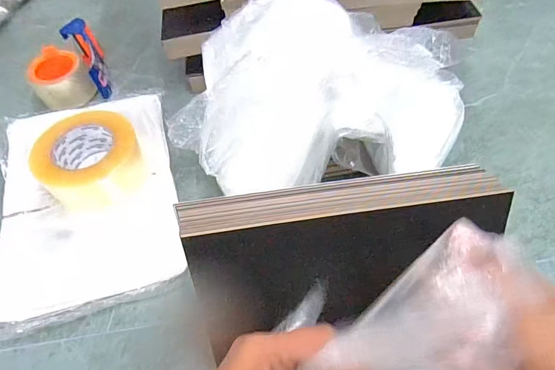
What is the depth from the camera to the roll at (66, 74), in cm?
60.1
